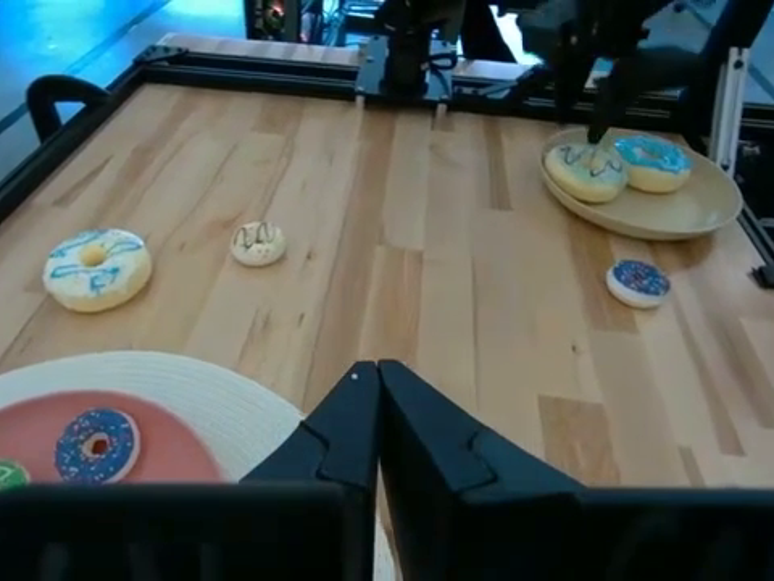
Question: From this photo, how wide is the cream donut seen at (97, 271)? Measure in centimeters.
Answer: 8.0 centimetres

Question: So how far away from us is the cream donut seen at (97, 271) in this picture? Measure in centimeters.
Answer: 41.0 centimetres

